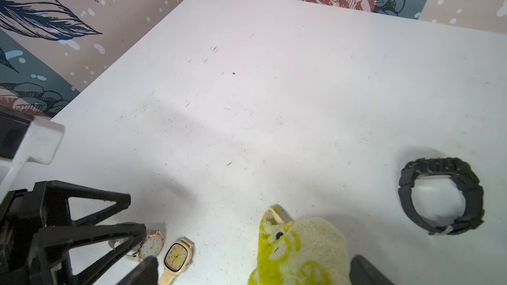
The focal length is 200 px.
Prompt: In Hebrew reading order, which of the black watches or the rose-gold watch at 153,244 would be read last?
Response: The rose-gold watch.

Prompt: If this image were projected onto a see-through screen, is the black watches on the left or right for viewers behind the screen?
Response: Left.

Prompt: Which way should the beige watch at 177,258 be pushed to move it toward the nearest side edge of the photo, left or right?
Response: Left.

